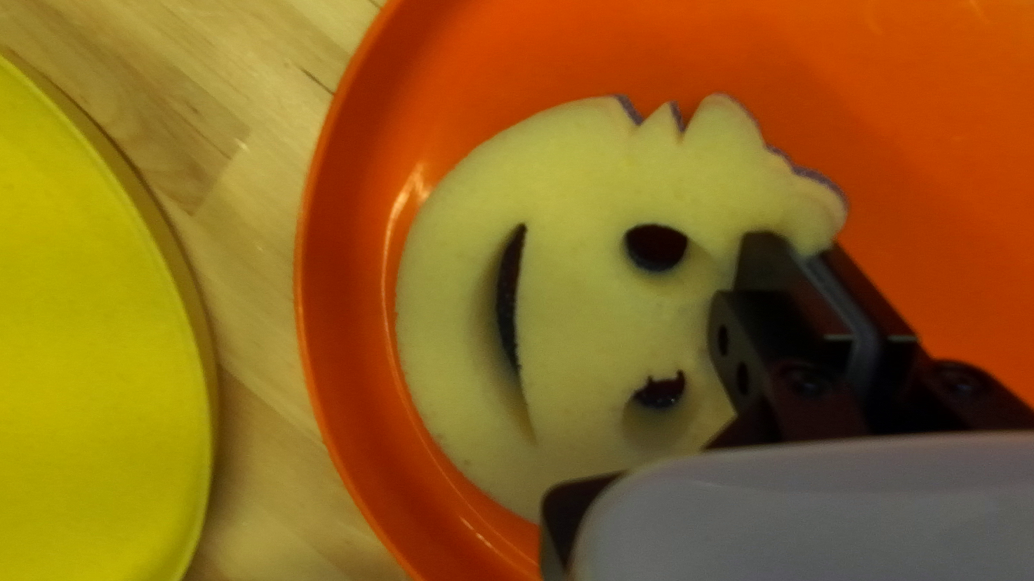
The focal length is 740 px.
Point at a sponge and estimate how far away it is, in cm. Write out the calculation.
Location: (578, 262)
Edge pixels: (447, 455), (749, 115)
Apparent size = sqrt((749 - 447)^2 + (455 - 115)^2) = 455 px
Actual size: about 10.5 cm
Depth = focal length * actual size / apparent size = 740 * 10.5 / 455 = 17.1 cm
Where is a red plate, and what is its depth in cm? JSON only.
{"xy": [936, 135], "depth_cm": 17.7}
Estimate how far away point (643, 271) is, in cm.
16.4
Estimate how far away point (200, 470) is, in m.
0.235
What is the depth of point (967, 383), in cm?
11.0
